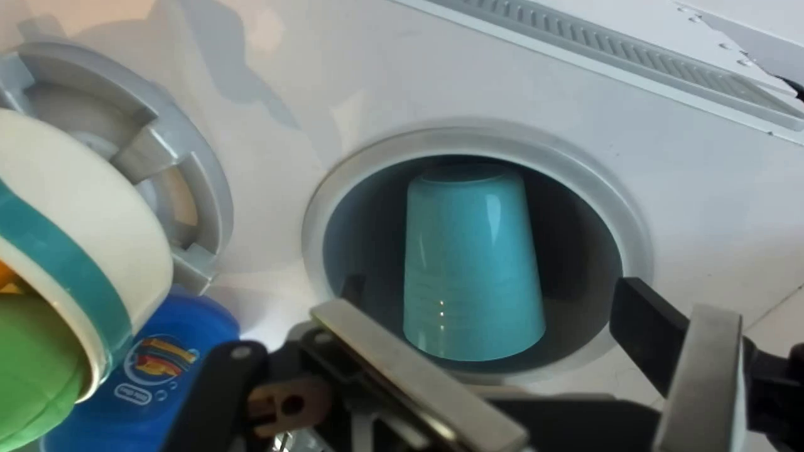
Would pushing the teal cup away from the blue bottle at <118, 422> send it rightward in this image? Answer: yes
Someone named the side of the blue bottle at <118, 422> that the teal cup is on and got it wrong. Which side did they name, right or left? Answer: left
